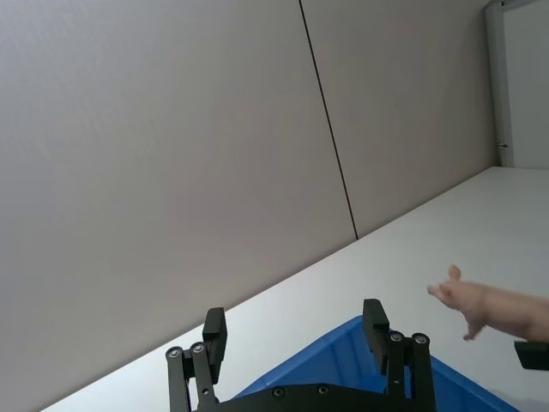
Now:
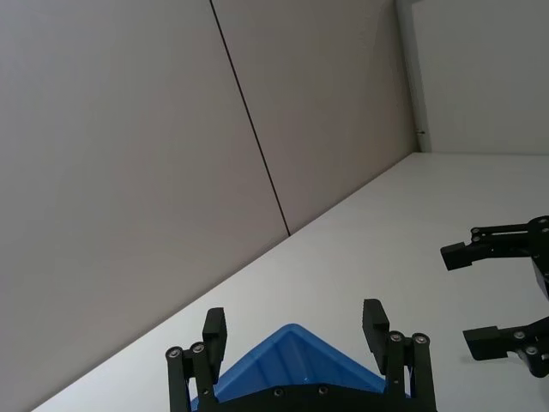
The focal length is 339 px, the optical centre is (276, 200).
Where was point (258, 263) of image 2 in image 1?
[325, 262]
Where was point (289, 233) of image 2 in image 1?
[357, 237]
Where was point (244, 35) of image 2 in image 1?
[330, 42]
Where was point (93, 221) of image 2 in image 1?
[184, 204]
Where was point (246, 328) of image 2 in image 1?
[313, 319]
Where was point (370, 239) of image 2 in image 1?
[442, 249]
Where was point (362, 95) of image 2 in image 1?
[442, 104]
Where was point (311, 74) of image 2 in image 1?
[392, 81]
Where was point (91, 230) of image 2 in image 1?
[181, 213]
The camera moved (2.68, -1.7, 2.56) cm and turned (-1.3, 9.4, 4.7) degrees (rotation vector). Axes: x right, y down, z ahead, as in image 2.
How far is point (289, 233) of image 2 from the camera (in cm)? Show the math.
Same point in image 1: (357, 237)
Lens distortion: small
Without the rotation = (357, 237) rotated by (1.3, -9.4, -4.7) degrees = (302, 224)
Disparity in x = 302 - 289 = 13 px
Pixels from centre = 302 - 276 = 26 px
Depth = (focal length * move right - pixels from centre * move ahead) / disparity = (339 * 2.68 - 26 * 2.56) / 13 = (908.52 - 66.56) / 13 = 841.96 / 13 = 64.8 cm
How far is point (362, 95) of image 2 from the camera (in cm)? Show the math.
Same point in image 1: (442, 104)
Lens distortion: small
Without the rotation = (442, 104) rotated by (1.3, -9.4, -4.7) degrees = (371, 91)
Disparity in x = 371 - 362 = 9 px, too small to triangulate
Estimated depth: about 72.3 cm
